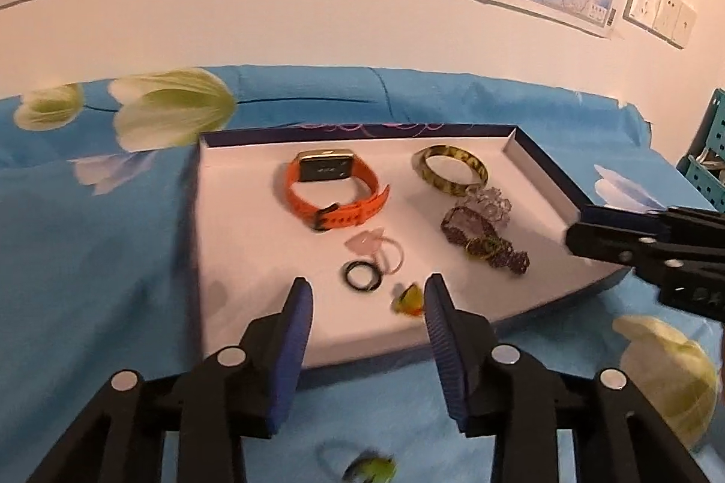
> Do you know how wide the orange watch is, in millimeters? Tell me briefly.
The orange watch measures 68 mm across.
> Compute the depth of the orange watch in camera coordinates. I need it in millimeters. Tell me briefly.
Looking through the camera, the orange watch is about 267 mm away.
